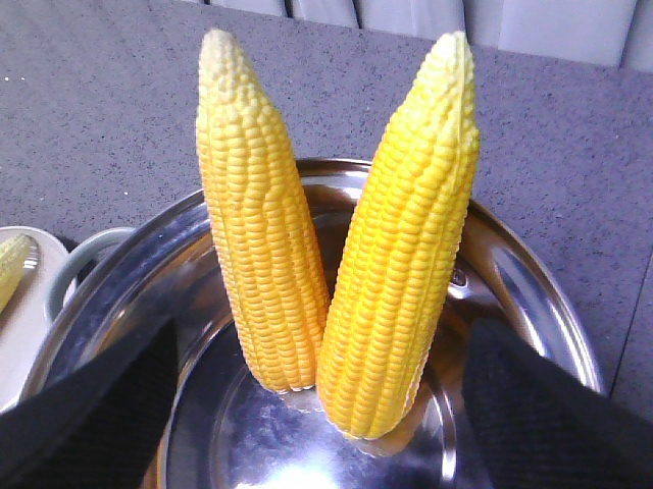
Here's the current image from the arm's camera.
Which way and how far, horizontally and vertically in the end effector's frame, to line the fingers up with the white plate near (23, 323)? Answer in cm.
left: 24.7, then down: 15.3
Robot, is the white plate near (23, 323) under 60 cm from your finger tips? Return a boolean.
True
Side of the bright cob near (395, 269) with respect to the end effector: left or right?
right
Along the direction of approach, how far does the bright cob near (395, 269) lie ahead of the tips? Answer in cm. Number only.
7.4
